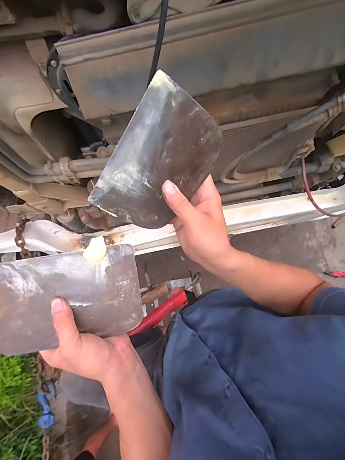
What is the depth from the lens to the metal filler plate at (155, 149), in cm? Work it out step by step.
Edges: (194, 99), (127, 222)
Physical size across the line of sight ~ 16.4 cm
Apparent size = sqrt((194 - 127)**2 + (222 - 99)**2) = 140 px
Focal length ~ 230 px
Distance from the camera = focal length * physical size / apparent size = 230 * 16.4 / 140 = 26.9 cm
